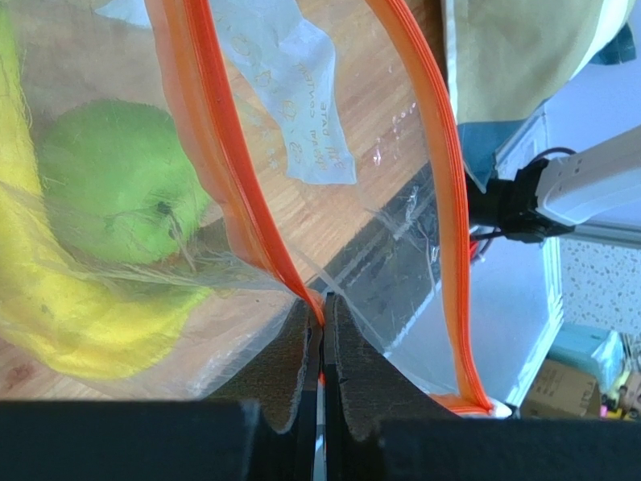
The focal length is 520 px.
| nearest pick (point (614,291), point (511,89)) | point (511,89) |
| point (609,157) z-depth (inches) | 18.9 |
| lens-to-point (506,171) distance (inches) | 31.1 |
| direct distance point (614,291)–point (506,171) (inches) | 91.2 |
